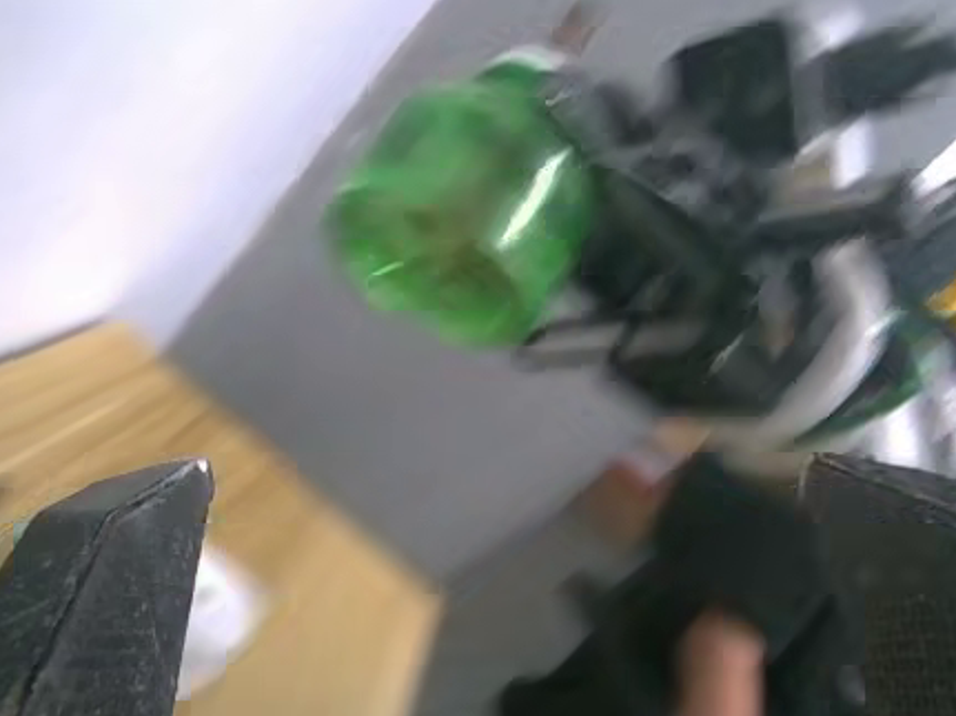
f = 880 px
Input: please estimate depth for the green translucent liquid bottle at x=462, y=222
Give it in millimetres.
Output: 175 mm.
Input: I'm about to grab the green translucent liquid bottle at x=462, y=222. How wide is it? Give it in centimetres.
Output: 4.9 cm.
